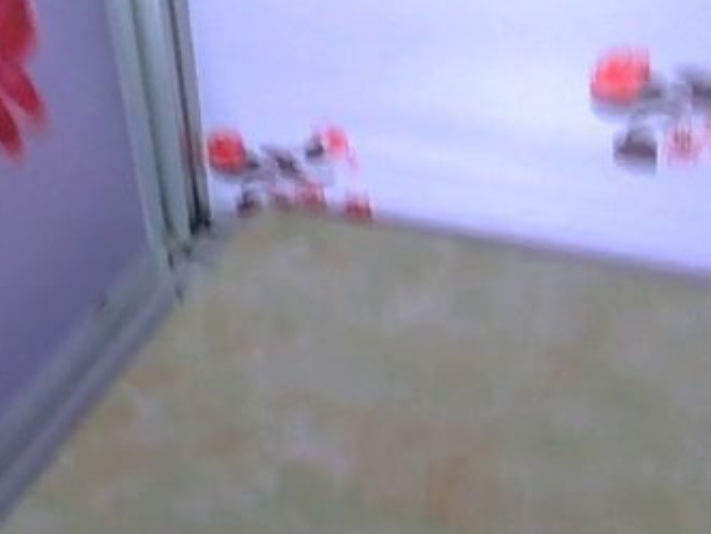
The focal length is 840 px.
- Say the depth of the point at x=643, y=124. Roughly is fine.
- Close to 46 cm.
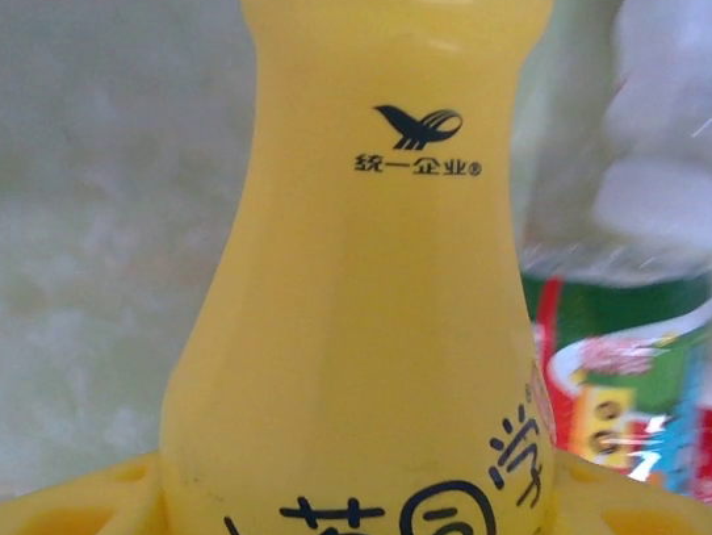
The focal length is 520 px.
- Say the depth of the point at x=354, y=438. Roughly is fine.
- Close to 6 cm.
